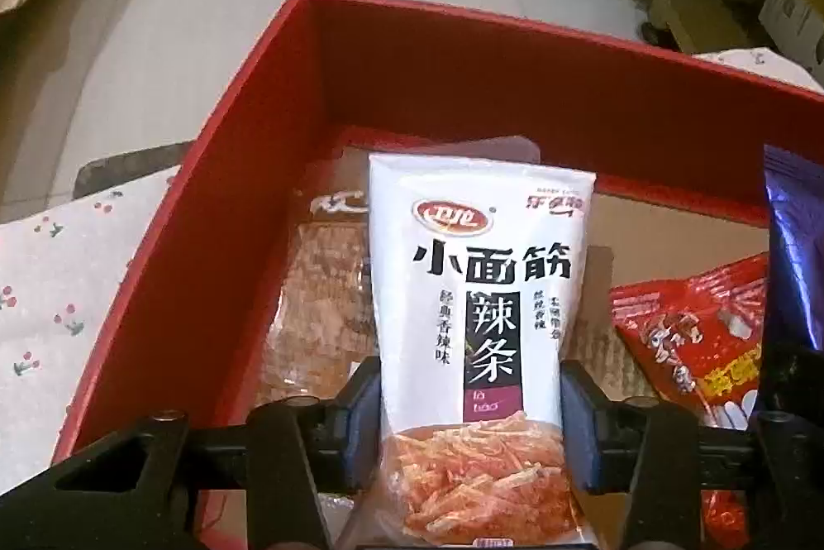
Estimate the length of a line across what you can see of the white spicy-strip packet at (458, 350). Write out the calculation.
Actual size ≈ 4.2 cm
Endpoints: (380, 348), (559, 354)
Size in pixels = √((559 − 380)² + (354 − 348)²) = 179 px
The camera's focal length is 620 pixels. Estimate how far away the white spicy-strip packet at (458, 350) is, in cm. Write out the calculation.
Distance from the camera = focal length × actual size ÷ size in pixels = 620 × 4.2 ÷ 179 = 14.5 cm
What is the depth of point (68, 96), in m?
0.642
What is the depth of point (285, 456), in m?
0.083
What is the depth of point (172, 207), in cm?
14.5
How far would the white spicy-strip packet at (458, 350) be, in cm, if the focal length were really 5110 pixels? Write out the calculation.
Distance from the camera = focal length × actual size ÷ size in pixels = 5110 × 4.2 ÷ 179 = 119.9 cm
